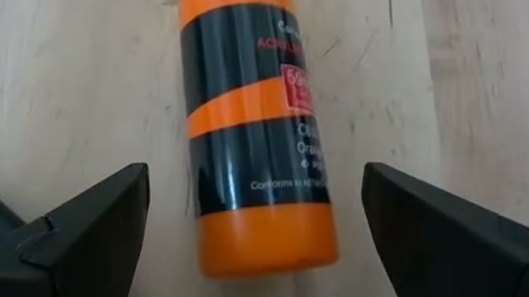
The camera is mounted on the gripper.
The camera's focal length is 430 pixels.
Report the horizontal and vertical correction that brings the gripper in line with the orange paint bottle.
Answer: 0.002 m left / 0.018 m up
What distance separates the orange paint bottle from the camera?
Answer: 0.095 m
